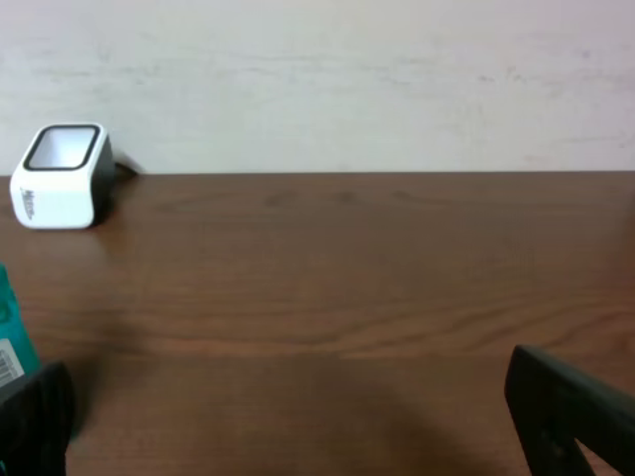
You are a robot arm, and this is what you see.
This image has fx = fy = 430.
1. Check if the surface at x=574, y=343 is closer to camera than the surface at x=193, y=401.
No.
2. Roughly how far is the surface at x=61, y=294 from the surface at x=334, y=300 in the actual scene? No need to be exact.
24 centimeters.
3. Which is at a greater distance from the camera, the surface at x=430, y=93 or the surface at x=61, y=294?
The surface at x=430, y=93.
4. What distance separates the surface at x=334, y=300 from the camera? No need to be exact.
37 centimeters.
